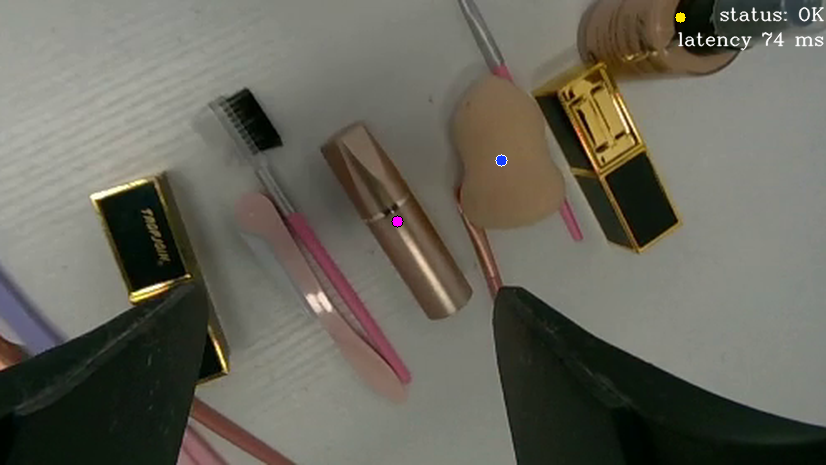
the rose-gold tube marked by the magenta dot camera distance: 238 mm
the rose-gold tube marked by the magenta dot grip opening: 20 mm
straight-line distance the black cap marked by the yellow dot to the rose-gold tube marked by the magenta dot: 116 mm
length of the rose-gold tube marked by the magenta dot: 82 mm
